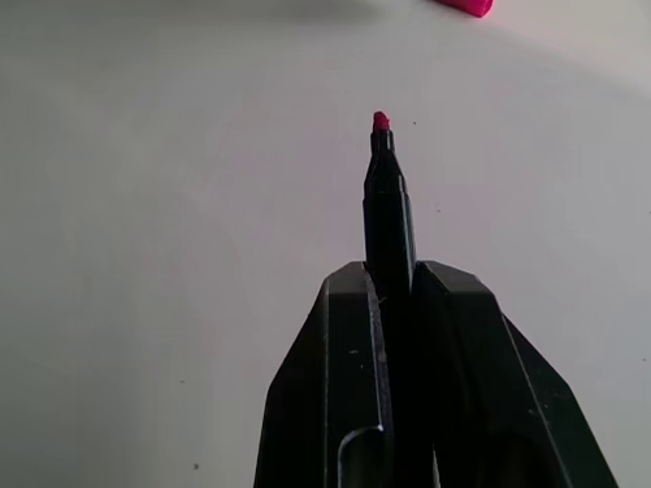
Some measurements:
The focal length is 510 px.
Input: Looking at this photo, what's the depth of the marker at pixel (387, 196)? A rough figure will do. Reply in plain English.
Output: The marker at pixel (387, 196) has a depth from the camera of 96 mm.
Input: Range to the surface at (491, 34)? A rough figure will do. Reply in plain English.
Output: The surface at (491, 34) lies at roughly 283 mm from the camera.
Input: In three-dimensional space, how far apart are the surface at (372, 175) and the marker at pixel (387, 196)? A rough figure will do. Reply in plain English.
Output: As the crow flies, the surface at (372, 175) to the marker at pixel (387, 196) is 6 mm.
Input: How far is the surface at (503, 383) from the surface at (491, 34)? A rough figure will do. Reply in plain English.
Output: The Euclidean distance from the surface at (503, 383) to the surface at (491, 34) measures 266 mm.
